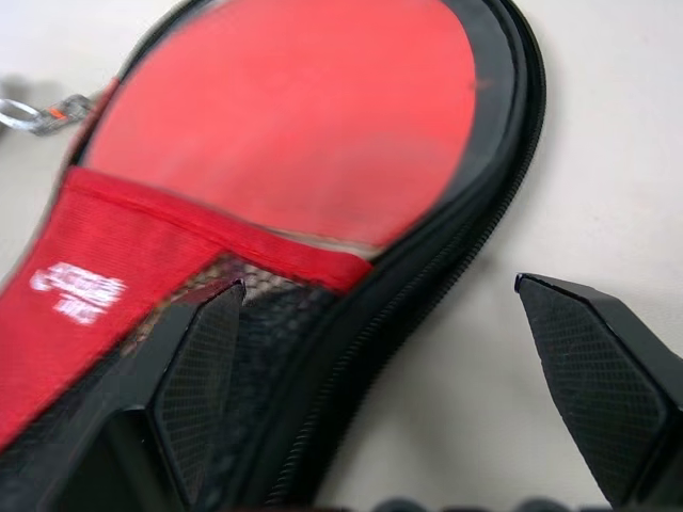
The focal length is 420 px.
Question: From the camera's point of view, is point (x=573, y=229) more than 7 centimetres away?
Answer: yep

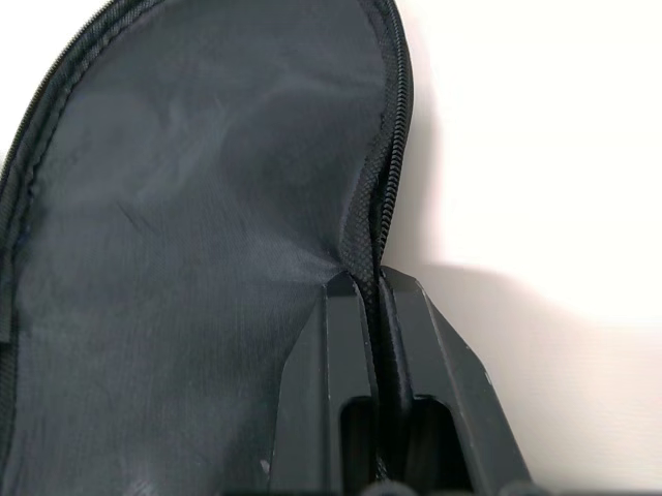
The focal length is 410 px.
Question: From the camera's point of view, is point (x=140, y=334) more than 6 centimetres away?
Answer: yep

